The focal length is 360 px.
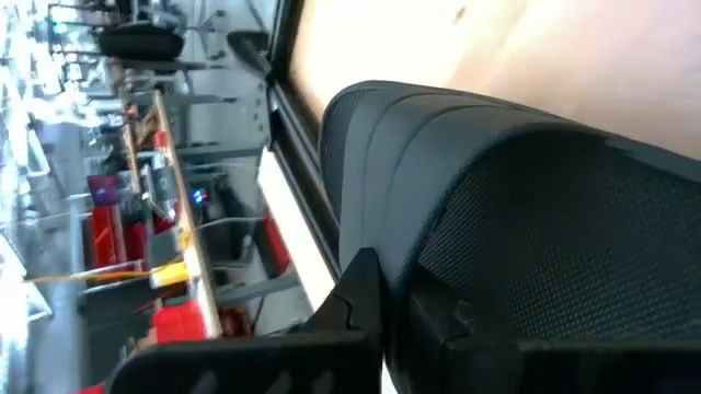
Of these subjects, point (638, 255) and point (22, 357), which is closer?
point (638, 255)

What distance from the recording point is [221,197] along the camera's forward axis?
2.719 meters

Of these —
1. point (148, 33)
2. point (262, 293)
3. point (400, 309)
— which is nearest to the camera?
point (400, 309)

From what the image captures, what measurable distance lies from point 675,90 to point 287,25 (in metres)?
0.313

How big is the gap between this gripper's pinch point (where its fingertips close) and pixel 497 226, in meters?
0.052

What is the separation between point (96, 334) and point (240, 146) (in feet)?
10.564

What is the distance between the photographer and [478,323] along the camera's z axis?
62 millimetres

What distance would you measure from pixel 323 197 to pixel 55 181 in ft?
17.902

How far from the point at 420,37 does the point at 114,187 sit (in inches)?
203.57

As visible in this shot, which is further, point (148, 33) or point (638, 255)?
point (148, 33)

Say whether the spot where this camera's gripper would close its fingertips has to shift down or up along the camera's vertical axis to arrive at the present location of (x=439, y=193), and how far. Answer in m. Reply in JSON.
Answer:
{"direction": "up", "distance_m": 0.021}

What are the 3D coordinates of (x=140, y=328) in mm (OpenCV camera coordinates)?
(-2606, 1573, 4306)

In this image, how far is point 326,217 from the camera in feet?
1.045

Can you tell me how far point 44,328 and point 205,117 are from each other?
3.205 meters

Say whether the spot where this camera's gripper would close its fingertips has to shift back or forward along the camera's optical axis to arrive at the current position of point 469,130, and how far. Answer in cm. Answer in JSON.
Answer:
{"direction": "back", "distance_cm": 3.1}

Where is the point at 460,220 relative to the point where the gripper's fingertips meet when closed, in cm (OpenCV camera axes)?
(3.1, -1.1, 2.6)

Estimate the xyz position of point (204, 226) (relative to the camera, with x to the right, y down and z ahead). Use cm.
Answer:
(-100.8, 17.1, 239.1)

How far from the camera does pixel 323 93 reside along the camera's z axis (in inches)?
12.50

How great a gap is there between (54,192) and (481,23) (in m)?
5.720

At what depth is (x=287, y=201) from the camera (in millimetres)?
402

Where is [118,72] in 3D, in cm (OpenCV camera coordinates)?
(-225.3, -122.9, 337.2)

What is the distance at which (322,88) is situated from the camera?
0.318 m

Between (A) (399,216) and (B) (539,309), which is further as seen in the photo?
(B) (539,309)

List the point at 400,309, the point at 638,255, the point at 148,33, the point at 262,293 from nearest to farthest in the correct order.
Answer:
the point at 400,309 → the point at 638,255 → the point at 262,293 → the point at 148,33

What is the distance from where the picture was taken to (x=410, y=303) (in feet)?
0.256

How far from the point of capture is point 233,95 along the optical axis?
11.836 feet

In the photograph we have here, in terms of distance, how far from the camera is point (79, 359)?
4173mm
